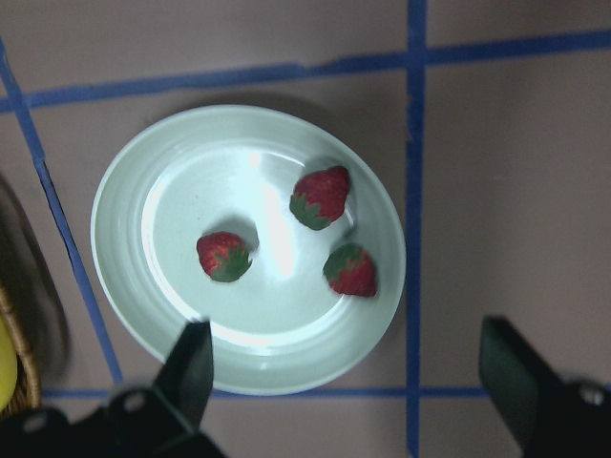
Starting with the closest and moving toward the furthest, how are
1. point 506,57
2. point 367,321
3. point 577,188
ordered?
point 506,57 → point 577,188 → point 367,321

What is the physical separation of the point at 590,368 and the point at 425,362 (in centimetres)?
11.2

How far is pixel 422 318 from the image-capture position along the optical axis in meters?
0.302

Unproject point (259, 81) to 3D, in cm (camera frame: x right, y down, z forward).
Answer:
(-3.0, -8.1, 24.7)

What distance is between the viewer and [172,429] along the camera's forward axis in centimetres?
8.3

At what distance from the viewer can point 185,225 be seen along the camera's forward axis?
0.283 m

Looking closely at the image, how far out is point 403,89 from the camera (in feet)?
0.790

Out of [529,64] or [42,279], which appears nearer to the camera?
[529,64]

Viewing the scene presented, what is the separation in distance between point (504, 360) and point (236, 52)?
0.656 feet

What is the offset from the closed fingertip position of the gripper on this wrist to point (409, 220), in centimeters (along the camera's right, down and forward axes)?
(4.7, -4.2, 11.4)

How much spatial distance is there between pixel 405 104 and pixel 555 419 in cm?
18.7

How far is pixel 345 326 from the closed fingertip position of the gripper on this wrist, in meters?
0.143

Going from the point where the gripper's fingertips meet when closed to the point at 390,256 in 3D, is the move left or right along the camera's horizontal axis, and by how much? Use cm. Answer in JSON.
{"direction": "right", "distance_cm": 3.5}

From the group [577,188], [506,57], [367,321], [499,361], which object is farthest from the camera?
[367,321]

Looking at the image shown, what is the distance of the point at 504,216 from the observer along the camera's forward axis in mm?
266

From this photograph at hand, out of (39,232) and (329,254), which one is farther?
(39,232)

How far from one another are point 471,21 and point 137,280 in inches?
9.91

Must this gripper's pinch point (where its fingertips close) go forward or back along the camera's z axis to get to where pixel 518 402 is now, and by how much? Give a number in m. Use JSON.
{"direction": "back", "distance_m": 0.043}

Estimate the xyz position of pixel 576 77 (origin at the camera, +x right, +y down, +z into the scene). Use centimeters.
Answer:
(13.6, -7.7, 23.0)

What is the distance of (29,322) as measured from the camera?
1.110 ft

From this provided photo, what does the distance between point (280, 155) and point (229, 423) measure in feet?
0.768

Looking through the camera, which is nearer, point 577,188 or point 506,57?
point 506,57

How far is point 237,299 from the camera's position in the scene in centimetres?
30.4

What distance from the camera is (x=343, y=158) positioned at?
248 mm

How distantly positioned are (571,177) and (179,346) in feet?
0.760

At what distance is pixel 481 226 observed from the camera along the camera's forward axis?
0.270 m

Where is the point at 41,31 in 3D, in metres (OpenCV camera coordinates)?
(-0.151, -0.109, 0.247)
